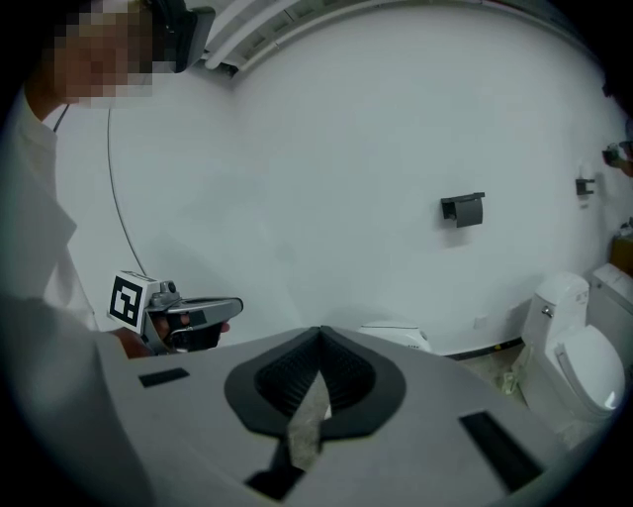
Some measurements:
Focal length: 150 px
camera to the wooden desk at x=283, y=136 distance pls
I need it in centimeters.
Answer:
not in frame
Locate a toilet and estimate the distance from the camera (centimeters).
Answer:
x=398, y=338, 54.0cm
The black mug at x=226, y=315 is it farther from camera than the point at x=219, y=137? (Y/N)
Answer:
not visible
